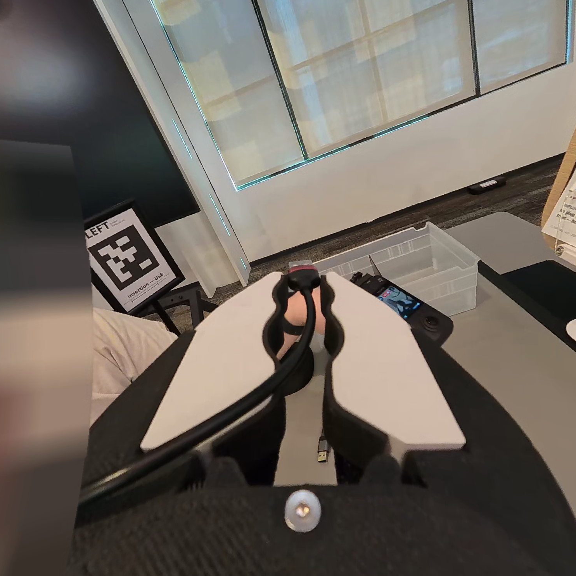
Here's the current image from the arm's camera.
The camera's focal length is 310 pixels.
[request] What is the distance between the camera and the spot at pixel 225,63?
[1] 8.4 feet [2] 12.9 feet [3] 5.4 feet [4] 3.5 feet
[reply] [1] 8.4 feet
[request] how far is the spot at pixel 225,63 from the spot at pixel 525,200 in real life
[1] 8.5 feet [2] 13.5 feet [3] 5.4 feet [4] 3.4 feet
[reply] [1] 8.5 feet
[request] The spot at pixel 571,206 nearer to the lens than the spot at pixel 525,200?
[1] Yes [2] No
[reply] [1] Yes
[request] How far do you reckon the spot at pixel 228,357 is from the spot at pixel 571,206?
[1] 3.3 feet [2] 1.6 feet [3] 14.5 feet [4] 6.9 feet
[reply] [2] 1.6 feet
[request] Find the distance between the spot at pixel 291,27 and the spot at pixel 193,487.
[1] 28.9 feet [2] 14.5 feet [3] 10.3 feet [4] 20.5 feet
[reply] [3] 10.3 feet
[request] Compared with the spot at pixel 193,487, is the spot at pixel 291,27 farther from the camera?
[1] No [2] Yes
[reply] [2] Yes
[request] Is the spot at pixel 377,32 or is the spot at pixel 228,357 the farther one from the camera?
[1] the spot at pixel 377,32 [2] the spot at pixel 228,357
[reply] [1] the spot at pixel 377,32
